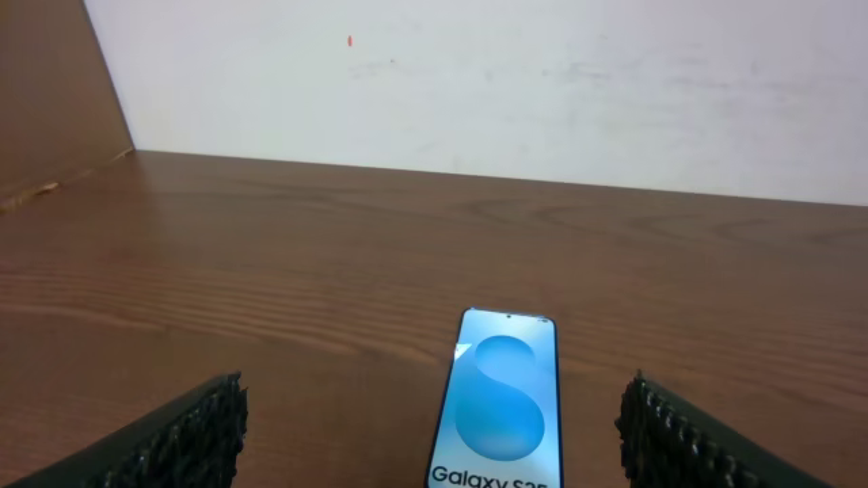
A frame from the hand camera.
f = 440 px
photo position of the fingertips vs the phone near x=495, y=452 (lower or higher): Higher.
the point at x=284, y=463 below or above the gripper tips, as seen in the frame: Below.
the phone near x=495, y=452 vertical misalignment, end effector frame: 0.15 m down.
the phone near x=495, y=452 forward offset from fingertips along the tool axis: 0.10 m.
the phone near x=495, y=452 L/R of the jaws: Right.
